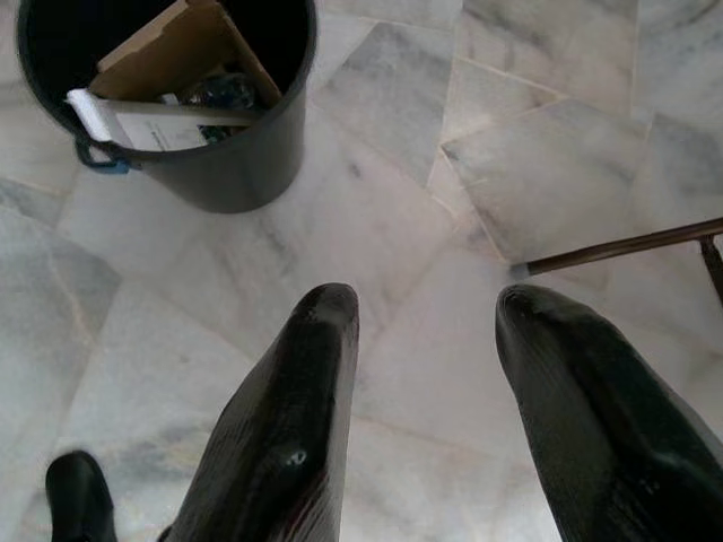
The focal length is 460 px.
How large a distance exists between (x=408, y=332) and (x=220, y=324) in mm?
281

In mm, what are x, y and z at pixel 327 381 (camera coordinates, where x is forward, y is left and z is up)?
(63, 5, -16)

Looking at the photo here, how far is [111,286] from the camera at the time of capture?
2.196 feet

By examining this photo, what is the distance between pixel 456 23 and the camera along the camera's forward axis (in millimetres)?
788

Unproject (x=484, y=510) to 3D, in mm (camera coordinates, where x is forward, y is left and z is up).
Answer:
(673, -180, -368)

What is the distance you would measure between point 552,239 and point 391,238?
269 mm

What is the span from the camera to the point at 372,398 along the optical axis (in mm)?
681

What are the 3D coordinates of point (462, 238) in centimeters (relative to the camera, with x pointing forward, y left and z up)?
(73.4, -16.1, 3.7)

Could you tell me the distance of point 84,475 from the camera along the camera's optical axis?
1.956 feet

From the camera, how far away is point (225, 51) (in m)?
0.582

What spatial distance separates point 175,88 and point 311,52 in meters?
0.238

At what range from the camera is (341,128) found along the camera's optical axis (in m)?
0.739

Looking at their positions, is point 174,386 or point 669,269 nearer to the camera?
point 174,386

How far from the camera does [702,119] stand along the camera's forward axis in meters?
0.836

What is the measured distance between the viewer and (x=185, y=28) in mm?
476

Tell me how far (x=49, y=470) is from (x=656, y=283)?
3.184ft

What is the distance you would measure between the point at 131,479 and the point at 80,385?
0.487 ft

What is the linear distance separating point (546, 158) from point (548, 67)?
16.8cm

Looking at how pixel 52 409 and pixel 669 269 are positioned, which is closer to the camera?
pixel 52 409

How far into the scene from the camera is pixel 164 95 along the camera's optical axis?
58.6 centimetres

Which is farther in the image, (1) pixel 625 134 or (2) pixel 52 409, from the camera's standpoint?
(1) pixel 625 134
